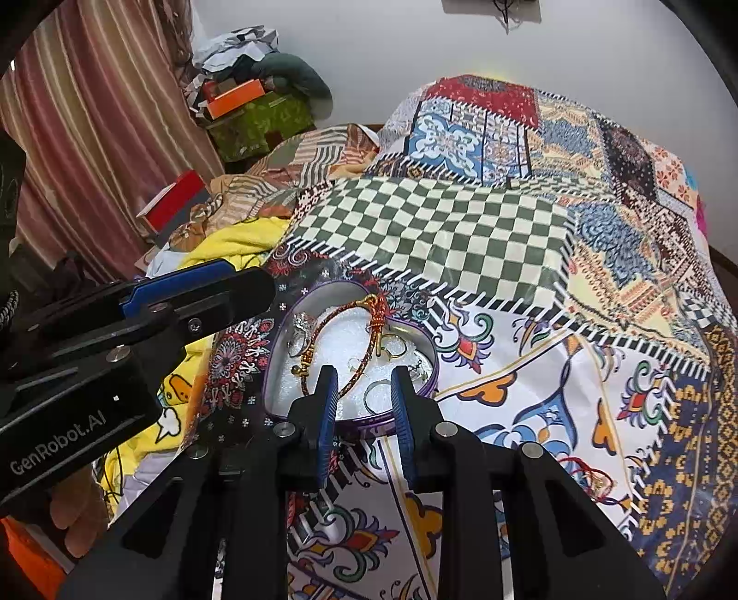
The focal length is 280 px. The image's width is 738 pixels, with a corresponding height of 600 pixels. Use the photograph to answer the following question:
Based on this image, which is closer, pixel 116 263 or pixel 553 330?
pixel 553 330

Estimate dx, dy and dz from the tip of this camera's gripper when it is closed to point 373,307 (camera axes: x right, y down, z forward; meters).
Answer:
(0.007, -0.035, 0.035)

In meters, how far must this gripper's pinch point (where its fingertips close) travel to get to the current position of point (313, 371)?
0.04

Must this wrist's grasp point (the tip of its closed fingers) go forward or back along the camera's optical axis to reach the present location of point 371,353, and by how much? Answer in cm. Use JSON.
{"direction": "forward", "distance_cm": 3.3}

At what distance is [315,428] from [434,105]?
0.54m

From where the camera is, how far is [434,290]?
0.672ft

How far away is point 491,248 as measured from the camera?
7.47 inches

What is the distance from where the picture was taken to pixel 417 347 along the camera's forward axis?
154 millimetres

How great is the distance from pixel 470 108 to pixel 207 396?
592mm

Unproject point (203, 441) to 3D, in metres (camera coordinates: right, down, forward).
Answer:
(-0.115, 0.100, 0.170)

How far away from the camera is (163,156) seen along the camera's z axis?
3.753 ft

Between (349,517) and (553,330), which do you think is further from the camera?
(553,330)

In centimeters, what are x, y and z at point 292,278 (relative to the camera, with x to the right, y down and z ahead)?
(-5.7, -2.3, 23.5)

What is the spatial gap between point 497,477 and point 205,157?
1.78 m

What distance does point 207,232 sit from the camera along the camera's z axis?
63.6cm

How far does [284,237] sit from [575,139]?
0.55 m

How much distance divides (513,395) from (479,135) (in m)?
0.45

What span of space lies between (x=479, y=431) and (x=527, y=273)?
109 mm

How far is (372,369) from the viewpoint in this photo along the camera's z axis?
0.16m

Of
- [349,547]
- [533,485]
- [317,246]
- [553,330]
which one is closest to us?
[533,485]

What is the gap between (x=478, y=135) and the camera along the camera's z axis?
16.01 inches

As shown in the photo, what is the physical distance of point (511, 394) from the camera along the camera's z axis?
15.1 cm

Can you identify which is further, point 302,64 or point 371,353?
point 302,64

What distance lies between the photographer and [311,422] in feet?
0.27

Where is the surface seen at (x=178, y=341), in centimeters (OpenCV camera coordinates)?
(-5.0, 1.0, 6.6)

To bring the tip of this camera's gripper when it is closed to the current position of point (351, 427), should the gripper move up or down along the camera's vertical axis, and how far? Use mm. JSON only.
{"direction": "down", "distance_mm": 27}

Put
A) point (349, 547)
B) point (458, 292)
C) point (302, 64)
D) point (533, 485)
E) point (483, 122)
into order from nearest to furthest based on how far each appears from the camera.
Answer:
1. point (533, 485)
2. point (349, 547)
3. point (458, 292)
4. point (483, 122)
5. point (302, 64)
